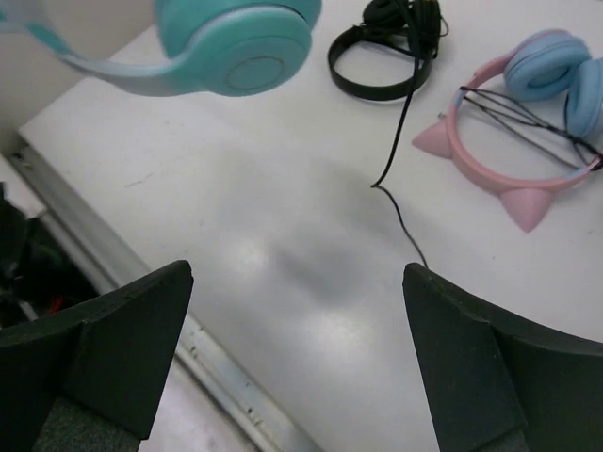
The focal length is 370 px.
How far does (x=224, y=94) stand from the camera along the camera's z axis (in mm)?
217

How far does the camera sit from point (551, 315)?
1.165ft

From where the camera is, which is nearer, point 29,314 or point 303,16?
point 303,16

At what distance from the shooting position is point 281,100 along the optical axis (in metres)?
0.535

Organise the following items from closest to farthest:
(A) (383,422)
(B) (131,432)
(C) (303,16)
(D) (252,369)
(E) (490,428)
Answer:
(E) (490,428) < (B) (131,432) < (C) (303,16) < (A) (383,422) < (D) (252,369)

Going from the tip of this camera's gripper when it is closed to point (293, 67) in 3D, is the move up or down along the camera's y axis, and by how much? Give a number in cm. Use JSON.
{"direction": "up", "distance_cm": 10.7}

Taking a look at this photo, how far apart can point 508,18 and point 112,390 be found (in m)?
0.660

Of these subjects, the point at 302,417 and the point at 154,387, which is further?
the point at 302,417

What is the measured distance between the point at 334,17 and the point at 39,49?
461mm

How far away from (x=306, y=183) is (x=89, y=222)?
0.302 m

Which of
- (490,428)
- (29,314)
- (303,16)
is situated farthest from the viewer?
(29,314)

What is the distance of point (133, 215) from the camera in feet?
1.594

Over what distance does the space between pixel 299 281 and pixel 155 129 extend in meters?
0.328

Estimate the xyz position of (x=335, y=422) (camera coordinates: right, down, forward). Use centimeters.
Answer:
(2.4, 18.6, 34.4)

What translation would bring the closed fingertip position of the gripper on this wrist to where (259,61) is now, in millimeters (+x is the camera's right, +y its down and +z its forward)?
(-20, -103, 42)

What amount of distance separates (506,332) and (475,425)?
2.5cm

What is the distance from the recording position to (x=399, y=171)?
452mm

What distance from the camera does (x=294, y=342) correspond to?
38.2 centimetres

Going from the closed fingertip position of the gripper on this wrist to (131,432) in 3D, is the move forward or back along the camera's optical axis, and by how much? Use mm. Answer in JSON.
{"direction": "back", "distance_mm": 48}

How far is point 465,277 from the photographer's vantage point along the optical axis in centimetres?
38.4

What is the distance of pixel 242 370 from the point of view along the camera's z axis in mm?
380

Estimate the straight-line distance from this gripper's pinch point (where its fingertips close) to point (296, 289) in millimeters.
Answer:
263

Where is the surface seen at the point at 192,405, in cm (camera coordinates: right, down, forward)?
(-11.7, 18.2, 36.6)

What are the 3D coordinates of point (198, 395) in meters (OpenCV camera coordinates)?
(-0.112, 0.173, 0.370)

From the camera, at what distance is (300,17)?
179 millimetres

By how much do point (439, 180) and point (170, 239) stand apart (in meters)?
0.337
